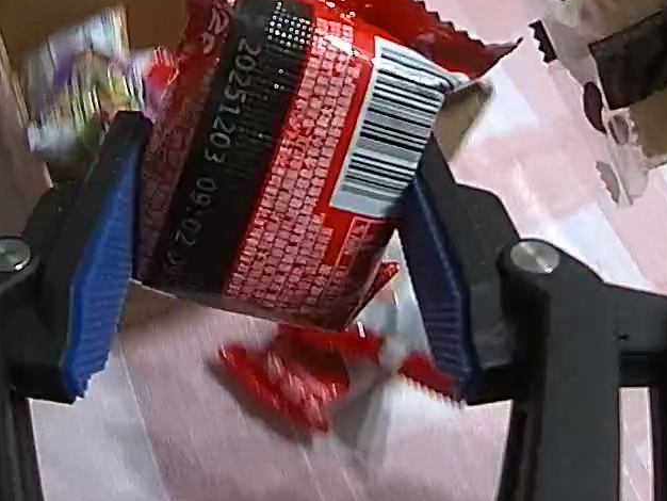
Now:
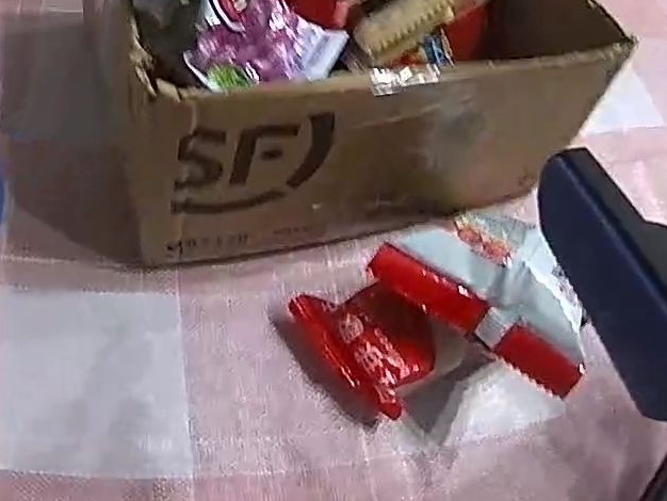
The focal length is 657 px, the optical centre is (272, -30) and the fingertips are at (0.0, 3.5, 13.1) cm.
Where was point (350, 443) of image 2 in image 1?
[291, 461]
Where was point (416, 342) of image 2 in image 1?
[331, 370]
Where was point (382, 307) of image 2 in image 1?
[298, 346]
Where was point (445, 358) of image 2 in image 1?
[358, 380]
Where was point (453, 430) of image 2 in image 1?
[377, 435]
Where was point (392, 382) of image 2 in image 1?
[317, 406]
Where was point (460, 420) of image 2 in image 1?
[382, 427]
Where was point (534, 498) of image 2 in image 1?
[455, 486]
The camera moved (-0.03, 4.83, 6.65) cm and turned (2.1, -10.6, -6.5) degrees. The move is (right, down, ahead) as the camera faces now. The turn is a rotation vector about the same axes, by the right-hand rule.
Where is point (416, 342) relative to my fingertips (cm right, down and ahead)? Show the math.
In image 1: (331, 370)
Lens distortion: too large to triangulate
Estimated depth ≈ 26.1 cm
Right of the camera ≈ 6.6 cm
Down from the camera ≈ 17.1 cm
From the fingertips = (right, down, depth) − fingertips = (6.6, 17.1, 26.1) − (0.0, 3.5, 13.1) = (6.6, 13.6, 13.0) cm
Between the fingers? no
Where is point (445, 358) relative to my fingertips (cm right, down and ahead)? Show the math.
In image 1: (358, 380)
Lens distortion: too large to triangulate
Estimated depth ≈ 26.8 cm
Right of the camera ≈ 8.3 cm
Down from the camera ≈ 18.7 cm
From the fingertips = (right, down, depth) − fingertips = (8.3, 18.7, 26.8) − (0.0, 3.5, 13.1) = (8.3, 15.2, 13.7) cm
Between the fingers? no
